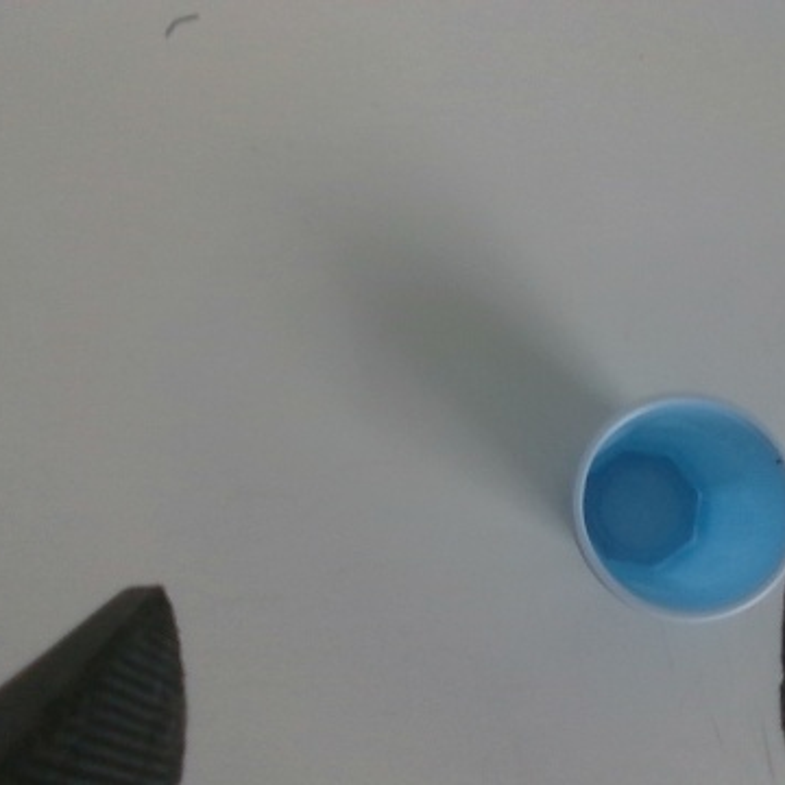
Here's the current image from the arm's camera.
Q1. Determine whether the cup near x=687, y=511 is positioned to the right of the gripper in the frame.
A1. yep

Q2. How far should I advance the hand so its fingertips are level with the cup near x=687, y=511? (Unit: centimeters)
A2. Close to 23.9 centimeters.

